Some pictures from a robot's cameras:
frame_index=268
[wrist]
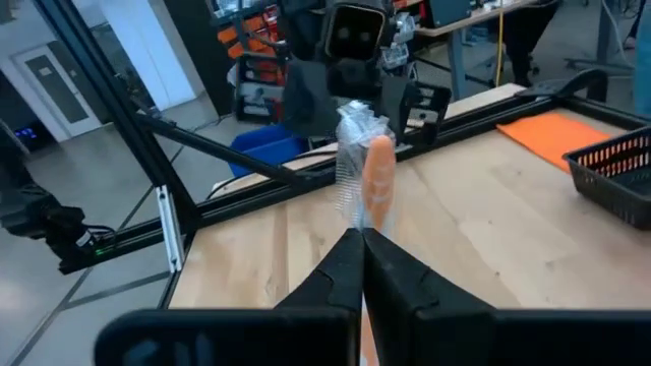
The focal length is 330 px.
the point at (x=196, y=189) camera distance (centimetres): 283.9
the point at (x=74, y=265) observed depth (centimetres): 62.7
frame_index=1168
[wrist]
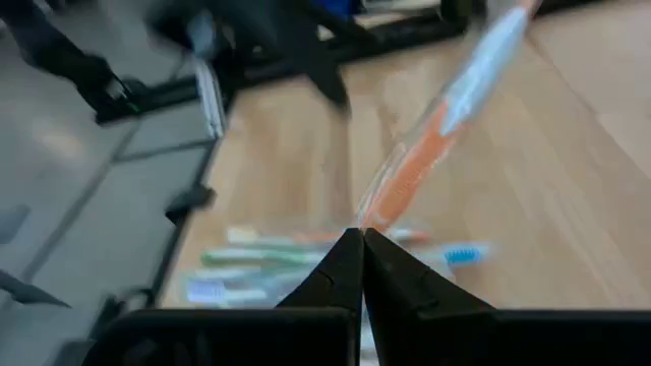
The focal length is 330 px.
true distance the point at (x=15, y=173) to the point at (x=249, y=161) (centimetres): 285.5
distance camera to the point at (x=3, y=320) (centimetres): 60.1
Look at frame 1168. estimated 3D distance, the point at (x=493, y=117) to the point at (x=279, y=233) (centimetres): 24.9
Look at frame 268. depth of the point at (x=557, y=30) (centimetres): 339.6
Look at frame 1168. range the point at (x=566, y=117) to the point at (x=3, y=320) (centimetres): 92.8
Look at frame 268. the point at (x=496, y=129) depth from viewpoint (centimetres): 60.0
